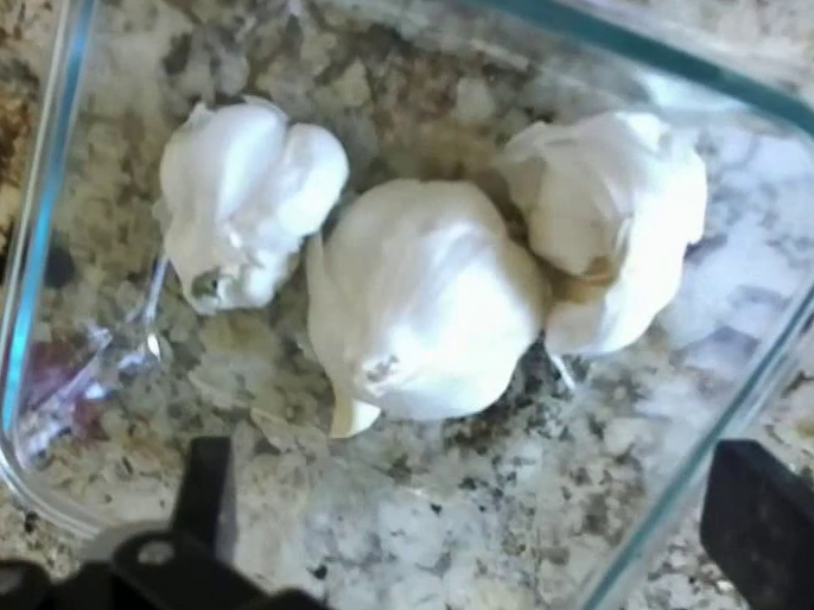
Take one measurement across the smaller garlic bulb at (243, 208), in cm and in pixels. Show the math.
True span ≈ 4.6 cm
Edges: (162, 156), (302, 246)
Span in the image = sqrt((302 - 162)^2 + (246 - 156)^2) = 166 px
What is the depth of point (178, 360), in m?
0.275
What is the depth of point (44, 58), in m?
0.243
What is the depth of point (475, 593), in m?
0.294
